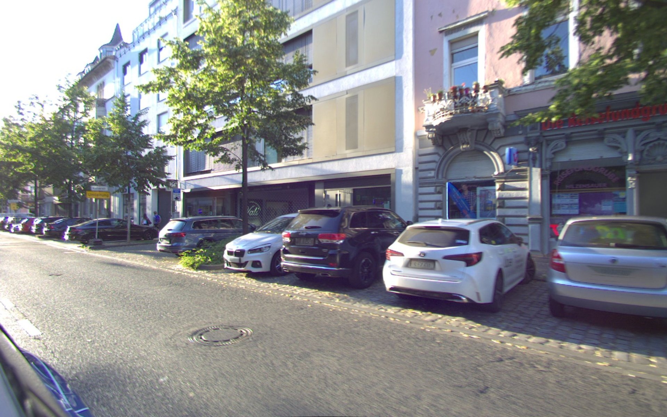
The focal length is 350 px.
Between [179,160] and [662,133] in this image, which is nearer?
[662,133]

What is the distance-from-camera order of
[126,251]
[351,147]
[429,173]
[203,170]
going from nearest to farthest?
[429,173], [351,147], [126,251], [203,170]

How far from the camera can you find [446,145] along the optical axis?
1226 cm

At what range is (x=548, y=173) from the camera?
33.9 ft

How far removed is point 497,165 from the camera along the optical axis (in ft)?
36.8

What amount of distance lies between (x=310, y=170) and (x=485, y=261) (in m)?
11.9

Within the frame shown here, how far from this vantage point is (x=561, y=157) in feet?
33.9

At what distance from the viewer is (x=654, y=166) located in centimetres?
898

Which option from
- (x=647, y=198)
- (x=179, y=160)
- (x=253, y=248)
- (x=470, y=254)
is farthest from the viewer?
(x=179, y=160)

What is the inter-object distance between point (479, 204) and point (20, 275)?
546 inches

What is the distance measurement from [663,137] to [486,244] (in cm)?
729

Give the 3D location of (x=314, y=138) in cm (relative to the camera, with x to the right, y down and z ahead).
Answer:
(-65, -313, 1619)

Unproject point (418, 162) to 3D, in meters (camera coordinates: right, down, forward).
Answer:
(3.38, -1.62, 13.02)

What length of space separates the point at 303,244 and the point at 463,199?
24.9 feet

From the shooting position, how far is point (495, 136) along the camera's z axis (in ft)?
36.9

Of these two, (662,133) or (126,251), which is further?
(126,251)

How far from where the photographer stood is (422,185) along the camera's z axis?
12.9m

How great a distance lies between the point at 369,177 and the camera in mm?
14374

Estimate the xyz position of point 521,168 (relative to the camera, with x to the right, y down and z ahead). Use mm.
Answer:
(5997, -1180, 10733)

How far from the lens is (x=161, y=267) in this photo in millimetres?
10877

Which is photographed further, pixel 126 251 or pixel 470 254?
pixel 126 251

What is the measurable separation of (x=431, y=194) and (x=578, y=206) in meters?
4.36

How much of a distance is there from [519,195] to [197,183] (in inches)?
758
